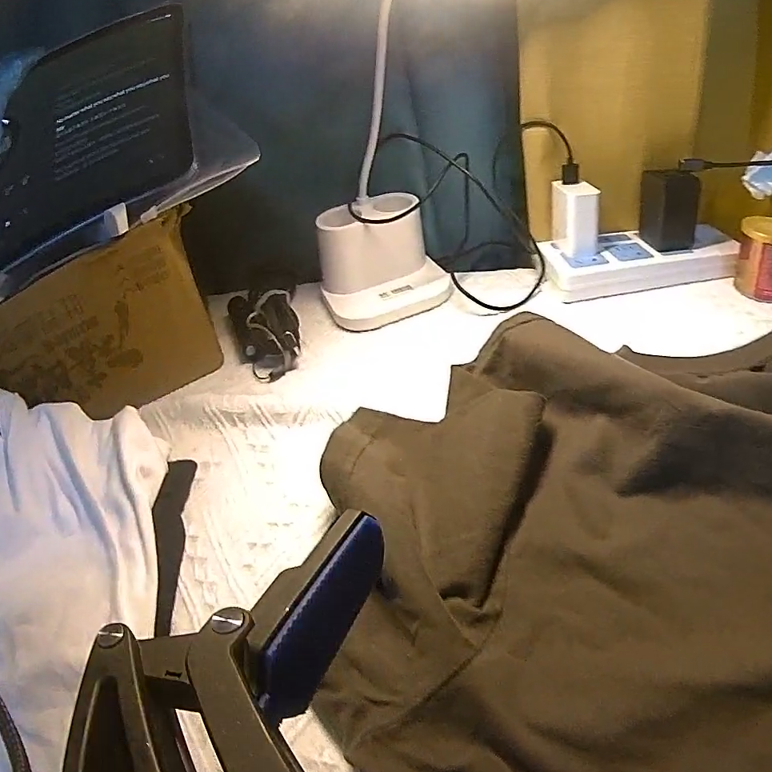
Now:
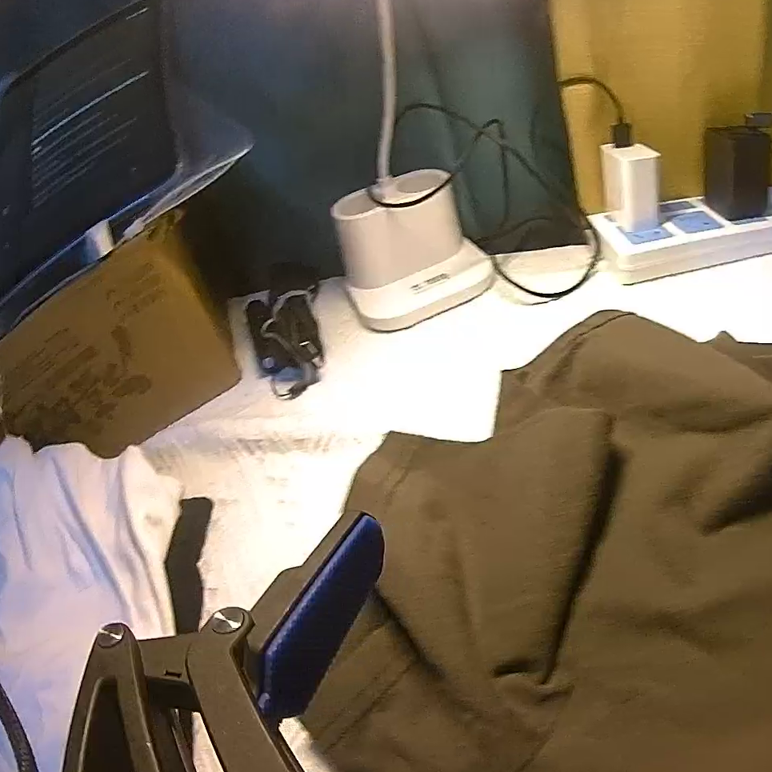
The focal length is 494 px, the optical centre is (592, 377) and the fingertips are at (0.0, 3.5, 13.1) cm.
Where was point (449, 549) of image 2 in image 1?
[406, 497]
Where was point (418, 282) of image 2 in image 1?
[385, 290]
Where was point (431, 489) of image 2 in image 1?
[393, 452]
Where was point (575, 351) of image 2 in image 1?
[503, 345]
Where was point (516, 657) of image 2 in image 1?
[457, 581]
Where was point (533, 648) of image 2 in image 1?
[471, 575]
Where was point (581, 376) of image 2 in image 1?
[510, 365]
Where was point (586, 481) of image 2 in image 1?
[518, 446]
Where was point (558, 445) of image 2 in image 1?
[496, 417]
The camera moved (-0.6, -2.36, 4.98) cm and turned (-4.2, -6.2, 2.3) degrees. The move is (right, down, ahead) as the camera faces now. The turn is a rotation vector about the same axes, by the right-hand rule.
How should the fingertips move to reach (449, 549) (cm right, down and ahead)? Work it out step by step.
Same point in image 1: (406, 497)
Lens distortion: large, but it mostly cancels out here
Corrected for the turn = (406, 497) rotated by (4.2, 6.2, -2.3) degrees = (471, 462)
Parallax in y = 462 - 549 = -87 px
Pixels from centre = 462 - 377 = 85 px
Depth = (focal length * move down - pixels from centre * move ahead) / parallax = (494 * (-2.36) - 85 * 4.98) / (-87) = (-1165.84 - 423.3) / (-87) = -1589.14 / (-87) = 18.3 cm
Right of the camera ≈ -5.7 cm
Down from the camera ≈ 6.8 cm
From the fingertips = (right, down, depth) - fingertips = (-5.7, 6.8, 18.3) - (0.0, 3.5, 13.1) = (-5.7, 3.3, 5.2) cm
Between the fingers? no
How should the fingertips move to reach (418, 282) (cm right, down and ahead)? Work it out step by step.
Same point in image 1: (385, 290)
Lens distortion: too large to triangulate
Depth by eye ≈ 33.2 cm
Right of the camera ≈ -12.4 cm
Down from the camera ≈ -6.8 cm
From the fingertips = (right, down, depth) - fingertips = (-12.4, -6.8, 33.2) - (0.0, 3.5, 13.1) = (-12.4, -10.3, 20.1) cm
Between the fingers? no
